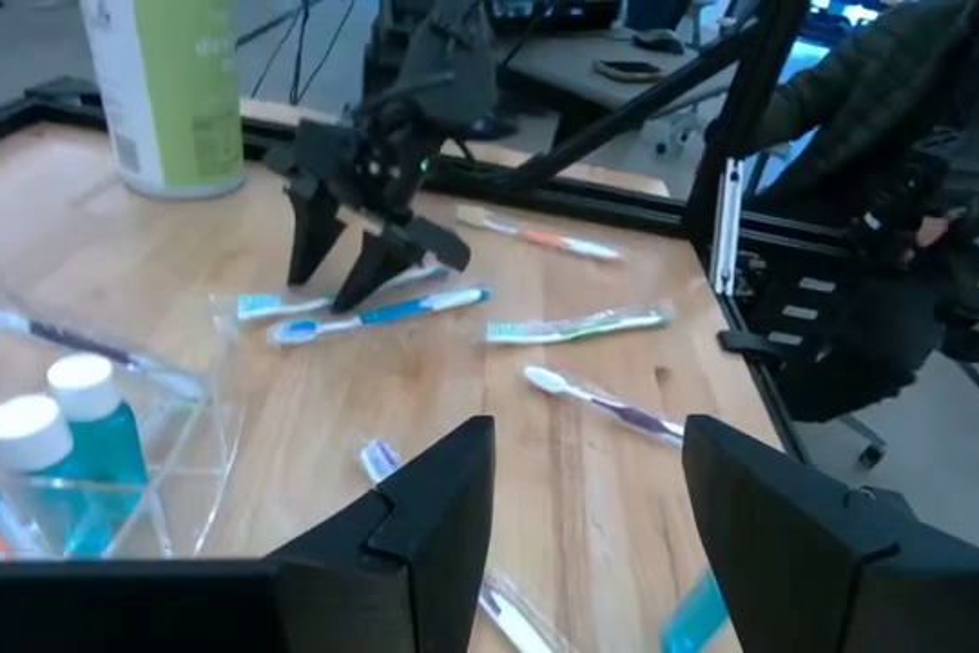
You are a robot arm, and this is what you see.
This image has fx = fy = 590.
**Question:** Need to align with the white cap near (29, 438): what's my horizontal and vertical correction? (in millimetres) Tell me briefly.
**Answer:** That's 201 millimeters left and 58 millimeters down.

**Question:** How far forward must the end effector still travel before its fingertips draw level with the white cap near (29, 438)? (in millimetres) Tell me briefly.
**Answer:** 96 millimeters more.

